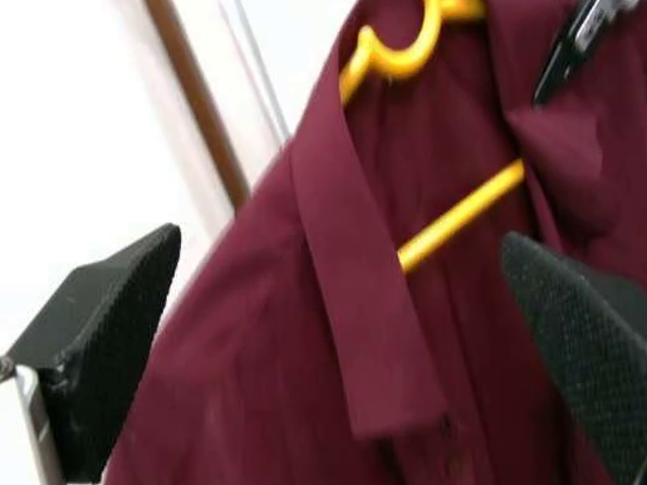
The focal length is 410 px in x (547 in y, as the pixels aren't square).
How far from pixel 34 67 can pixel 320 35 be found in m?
0.669

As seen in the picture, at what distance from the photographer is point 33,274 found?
586 mm

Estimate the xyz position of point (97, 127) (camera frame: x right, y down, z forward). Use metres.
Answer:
(-0.427, -0.163, 0.748)

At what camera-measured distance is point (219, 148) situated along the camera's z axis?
2.763 feet

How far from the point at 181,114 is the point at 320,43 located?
398 millimetres

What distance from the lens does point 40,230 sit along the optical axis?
23.97 inches

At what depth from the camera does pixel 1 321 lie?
53.6 cm

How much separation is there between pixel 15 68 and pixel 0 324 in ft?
1.024

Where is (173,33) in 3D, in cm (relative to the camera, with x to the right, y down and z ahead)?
(-29.2, -30.7, 78.1)

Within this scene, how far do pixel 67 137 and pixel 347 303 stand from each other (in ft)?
2.255

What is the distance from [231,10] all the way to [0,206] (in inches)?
30.05

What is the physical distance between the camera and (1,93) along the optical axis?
597 millimetres

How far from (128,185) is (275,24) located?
1.796 feet

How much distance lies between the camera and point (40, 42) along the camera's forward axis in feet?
2.218

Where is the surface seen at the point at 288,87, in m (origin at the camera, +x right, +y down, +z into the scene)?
(-0.102, -0.339, 1.183)

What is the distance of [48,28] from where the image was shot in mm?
694

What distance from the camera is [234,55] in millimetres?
1228

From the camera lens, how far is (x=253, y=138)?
4.003 ft
